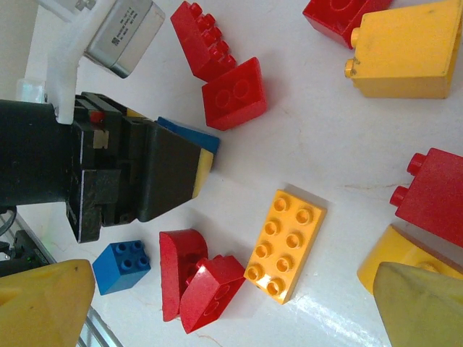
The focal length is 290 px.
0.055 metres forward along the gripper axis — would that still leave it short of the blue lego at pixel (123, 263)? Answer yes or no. yes
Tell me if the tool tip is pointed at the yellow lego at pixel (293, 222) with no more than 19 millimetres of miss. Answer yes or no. no
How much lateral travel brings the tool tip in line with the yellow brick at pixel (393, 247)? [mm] 75 millimetres right
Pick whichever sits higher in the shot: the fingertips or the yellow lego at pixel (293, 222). the yellow lego at pixel (293, 222)
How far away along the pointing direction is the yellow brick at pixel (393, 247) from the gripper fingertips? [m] 0.035 metres
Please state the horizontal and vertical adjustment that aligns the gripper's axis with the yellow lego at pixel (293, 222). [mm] 36 millimetres right and 30 millimetres down
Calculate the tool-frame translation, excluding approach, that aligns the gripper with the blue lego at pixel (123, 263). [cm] 9.4 centimetres left and 10.6 centimetres down
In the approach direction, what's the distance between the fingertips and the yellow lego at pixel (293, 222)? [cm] 7.1 centimetres
